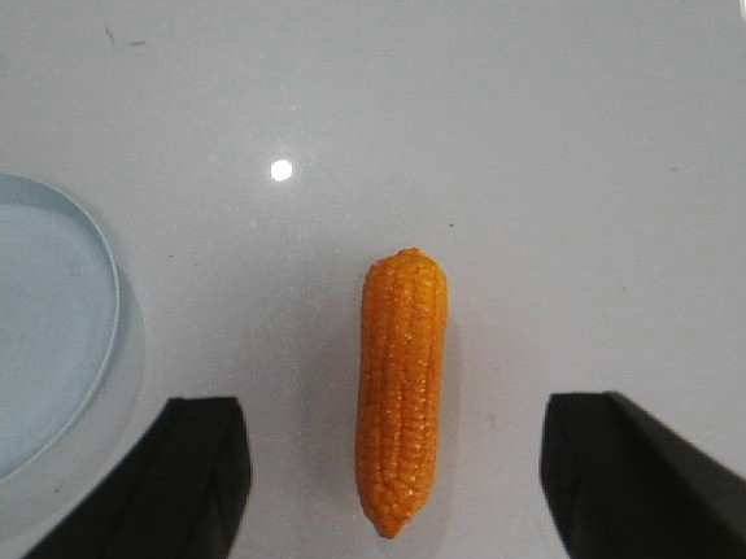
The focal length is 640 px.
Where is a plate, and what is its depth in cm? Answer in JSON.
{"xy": [42, 266], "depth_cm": 36.7}
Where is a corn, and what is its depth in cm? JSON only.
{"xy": [405, 287], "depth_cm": 31.2}
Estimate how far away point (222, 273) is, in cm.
36.5
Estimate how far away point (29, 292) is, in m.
0.361
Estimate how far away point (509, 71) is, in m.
0.410
